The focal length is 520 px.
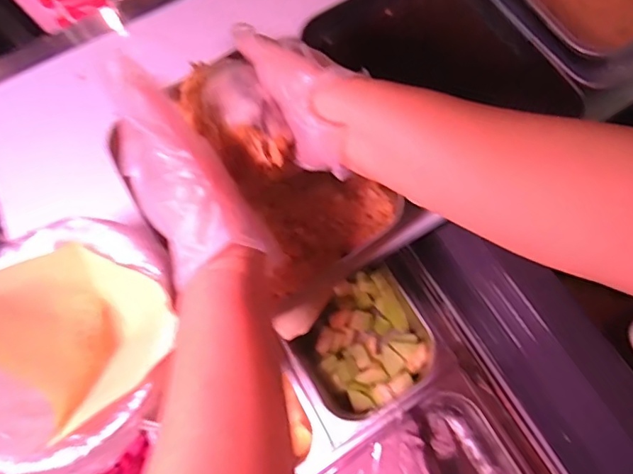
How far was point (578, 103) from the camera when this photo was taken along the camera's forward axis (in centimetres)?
44.2

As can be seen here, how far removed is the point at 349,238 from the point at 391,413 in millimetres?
229

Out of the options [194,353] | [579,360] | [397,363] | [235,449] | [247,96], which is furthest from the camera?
[397,363]

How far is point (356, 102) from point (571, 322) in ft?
0.925

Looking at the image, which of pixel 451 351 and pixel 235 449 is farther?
pixel 451 351

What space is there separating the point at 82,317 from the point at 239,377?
204 millimetres

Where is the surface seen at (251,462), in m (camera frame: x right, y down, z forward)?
(-0.030, 0.113, 0.281)

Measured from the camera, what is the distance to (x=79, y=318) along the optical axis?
44.5 cm

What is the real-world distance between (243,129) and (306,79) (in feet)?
0.205

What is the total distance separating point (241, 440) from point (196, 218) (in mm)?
131

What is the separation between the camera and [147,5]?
692 mm

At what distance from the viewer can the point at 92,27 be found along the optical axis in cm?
77.2

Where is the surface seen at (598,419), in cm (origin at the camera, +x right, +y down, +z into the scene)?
(24.0, 15.4, 42.7)

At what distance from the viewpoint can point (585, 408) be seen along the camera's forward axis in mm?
434

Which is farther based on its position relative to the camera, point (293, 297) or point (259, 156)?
point (293, 297)

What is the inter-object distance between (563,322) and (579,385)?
54 millimetres

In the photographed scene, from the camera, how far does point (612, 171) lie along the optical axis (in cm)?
24.3

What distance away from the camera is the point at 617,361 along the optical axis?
1.389 feet

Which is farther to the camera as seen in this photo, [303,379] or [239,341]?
[303,379]

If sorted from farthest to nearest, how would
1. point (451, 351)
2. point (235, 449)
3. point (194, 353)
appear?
point (451, 351)
point (194, 353)
point (235, 449)

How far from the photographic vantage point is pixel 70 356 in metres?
0.426

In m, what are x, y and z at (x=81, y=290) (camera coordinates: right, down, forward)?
(-0.184, 0.041, 0.448)

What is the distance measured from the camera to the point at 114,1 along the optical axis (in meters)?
0.669
